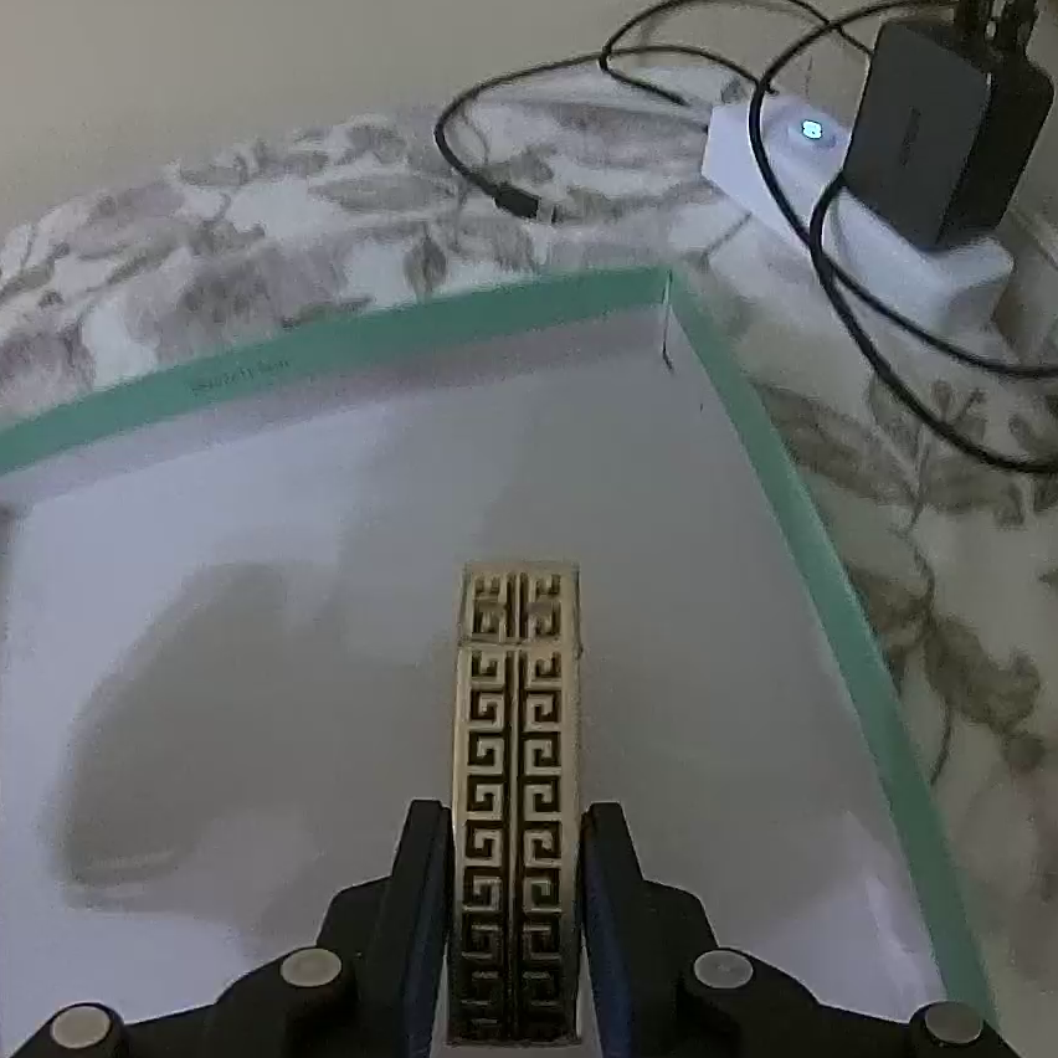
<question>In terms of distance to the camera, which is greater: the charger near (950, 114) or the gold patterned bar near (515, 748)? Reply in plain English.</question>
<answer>The charger is further.</answer>
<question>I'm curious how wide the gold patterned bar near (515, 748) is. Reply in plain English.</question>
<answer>0.8 inches, roughly.</answer>
